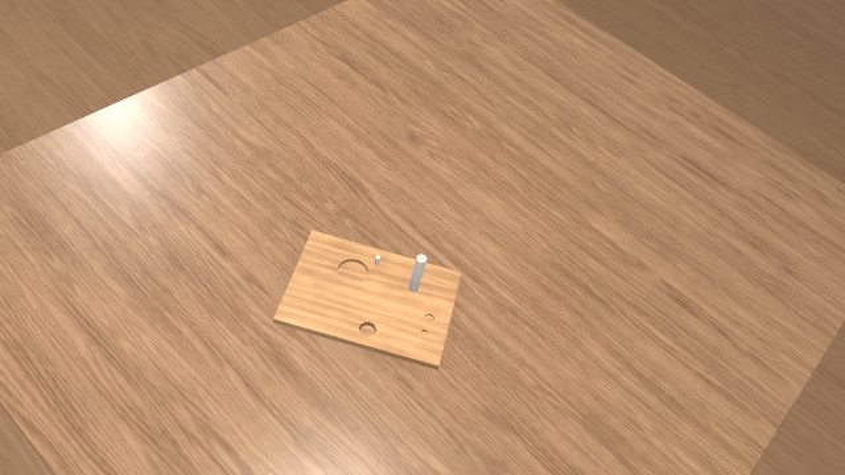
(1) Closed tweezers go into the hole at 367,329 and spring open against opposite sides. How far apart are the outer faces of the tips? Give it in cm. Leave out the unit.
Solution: 1.8
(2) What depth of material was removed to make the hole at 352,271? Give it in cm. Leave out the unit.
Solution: 0.5
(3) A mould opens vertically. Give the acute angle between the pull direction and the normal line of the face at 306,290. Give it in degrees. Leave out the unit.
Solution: 0
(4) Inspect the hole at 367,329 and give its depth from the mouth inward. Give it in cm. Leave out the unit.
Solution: 0.7
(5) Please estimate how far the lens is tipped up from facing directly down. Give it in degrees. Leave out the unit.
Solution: 39
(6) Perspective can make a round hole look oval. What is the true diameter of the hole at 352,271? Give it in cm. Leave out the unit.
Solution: 3.4
